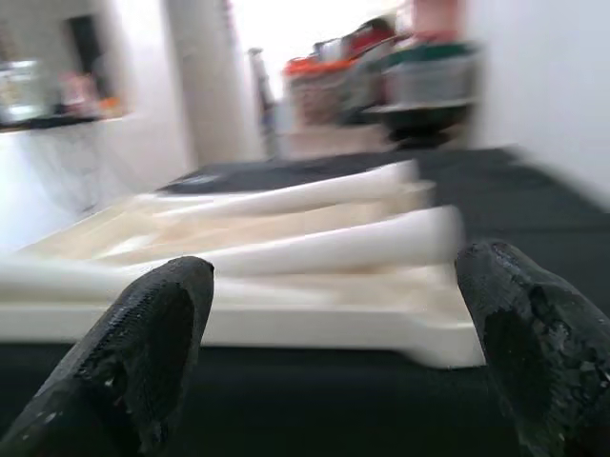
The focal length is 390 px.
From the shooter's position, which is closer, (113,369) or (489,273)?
(113,369)

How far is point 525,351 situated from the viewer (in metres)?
0.069

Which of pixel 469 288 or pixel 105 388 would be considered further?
pixel 469 288

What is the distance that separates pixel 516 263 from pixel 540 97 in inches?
35.72

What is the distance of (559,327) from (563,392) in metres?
0.010

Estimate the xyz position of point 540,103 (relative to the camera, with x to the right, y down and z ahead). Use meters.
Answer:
(0.497, -0.257, 0.813)

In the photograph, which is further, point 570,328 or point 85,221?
point 85,221

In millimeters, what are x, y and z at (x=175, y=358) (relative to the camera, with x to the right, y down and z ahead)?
(-26, 26, 76)

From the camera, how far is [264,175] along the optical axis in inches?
31.28

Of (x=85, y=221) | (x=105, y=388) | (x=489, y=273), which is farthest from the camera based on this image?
(x=85, y=221)

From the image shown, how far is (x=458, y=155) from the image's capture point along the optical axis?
2.786 ft

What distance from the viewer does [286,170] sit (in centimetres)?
81.3

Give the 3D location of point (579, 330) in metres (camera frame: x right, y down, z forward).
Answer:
(0.043, 0.017, 0.060)

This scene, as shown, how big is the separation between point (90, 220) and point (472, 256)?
0.574m

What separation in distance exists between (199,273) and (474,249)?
6.6cm

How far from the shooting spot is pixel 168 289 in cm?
7.6

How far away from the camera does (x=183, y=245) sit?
455 millimetres

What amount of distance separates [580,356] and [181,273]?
2.92 inches

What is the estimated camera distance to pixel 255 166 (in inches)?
33.93

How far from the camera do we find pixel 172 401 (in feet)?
0.243

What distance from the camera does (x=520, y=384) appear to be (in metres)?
0.071

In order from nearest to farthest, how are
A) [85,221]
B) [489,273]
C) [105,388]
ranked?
[105,388]
[489,273]
[85,221]

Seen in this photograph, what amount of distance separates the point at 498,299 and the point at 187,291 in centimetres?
6.4
